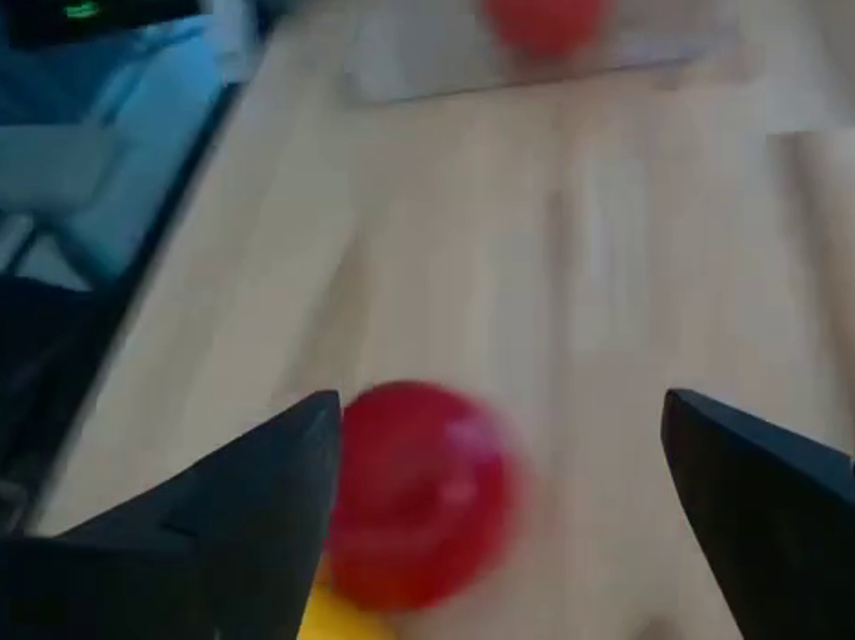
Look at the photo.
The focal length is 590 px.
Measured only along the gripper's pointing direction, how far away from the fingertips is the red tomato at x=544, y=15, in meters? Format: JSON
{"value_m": 0.240}
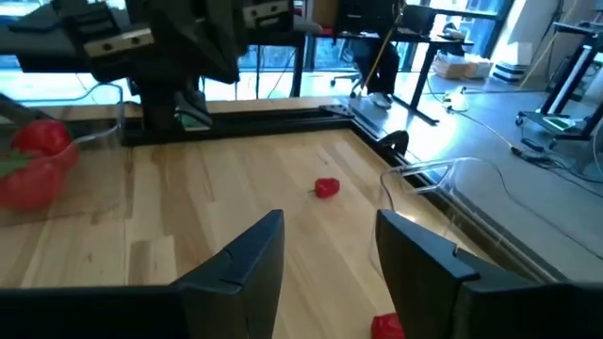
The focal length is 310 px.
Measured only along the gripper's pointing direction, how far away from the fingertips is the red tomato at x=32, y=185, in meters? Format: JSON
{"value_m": 0.201}
